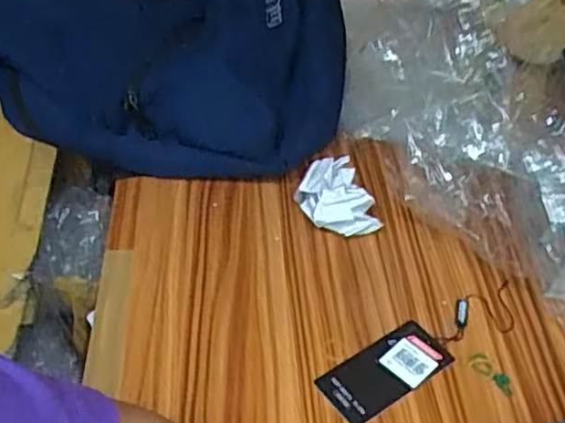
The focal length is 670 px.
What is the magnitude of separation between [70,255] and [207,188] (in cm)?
14.6

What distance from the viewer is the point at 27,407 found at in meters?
0.26

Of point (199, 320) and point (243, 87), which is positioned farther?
point (243, 87)

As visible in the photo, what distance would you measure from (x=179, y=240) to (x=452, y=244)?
24.7 cm

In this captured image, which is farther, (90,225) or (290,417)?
(90,225)

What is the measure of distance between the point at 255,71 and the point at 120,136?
0.16 m

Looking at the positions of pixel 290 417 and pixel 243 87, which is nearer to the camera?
pixel 290 417

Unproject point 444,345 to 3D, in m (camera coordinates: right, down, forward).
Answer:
(0.131, 0.109, 0.552)

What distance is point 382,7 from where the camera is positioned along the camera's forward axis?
90.9 centimetres

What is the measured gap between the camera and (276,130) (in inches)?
27.18

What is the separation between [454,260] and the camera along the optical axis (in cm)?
61.6

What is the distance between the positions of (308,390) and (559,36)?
0.44 metres

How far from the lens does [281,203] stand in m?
0.65

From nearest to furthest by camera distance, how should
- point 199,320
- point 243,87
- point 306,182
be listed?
point 199,320
point 306,182
point 243,87

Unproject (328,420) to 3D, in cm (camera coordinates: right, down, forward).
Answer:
(3.4, 15.6, 49.3)

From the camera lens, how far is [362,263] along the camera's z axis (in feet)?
2.03

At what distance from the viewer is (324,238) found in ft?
2.06

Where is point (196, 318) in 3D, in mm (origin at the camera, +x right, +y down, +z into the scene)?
(-71, 89, 549)

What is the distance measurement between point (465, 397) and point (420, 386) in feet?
0.11

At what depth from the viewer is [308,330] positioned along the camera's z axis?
1.822ft

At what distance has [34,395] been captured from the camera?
26.4 centimetres

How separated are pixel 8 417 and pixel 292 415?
10.89 inches

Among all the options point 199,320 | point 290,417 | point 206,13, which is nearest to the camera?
point 290,417
